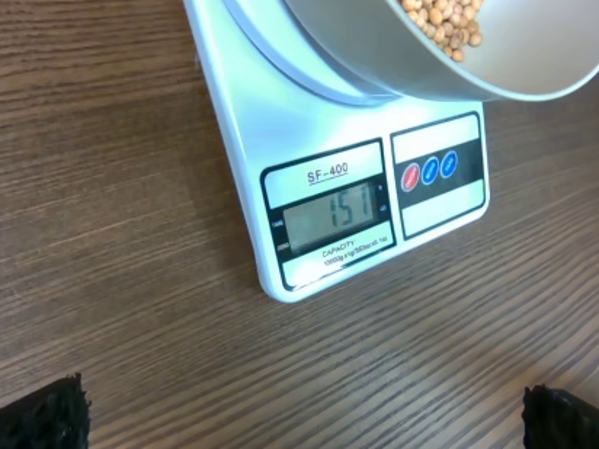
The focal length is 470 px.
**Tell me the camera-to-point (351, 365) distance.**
24.4 cm

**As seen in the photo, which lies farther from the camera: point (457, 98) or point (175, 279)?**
Point (175, 279)

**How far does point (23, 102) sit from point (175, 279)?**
8.5 cm

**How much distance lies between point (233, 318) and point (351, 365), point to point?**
7.2 cm

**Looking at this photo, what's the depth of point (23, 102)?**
17.2 cm

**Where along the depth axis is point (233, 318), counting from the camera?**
21.2 cm

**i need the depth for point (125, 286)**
18.9 cm

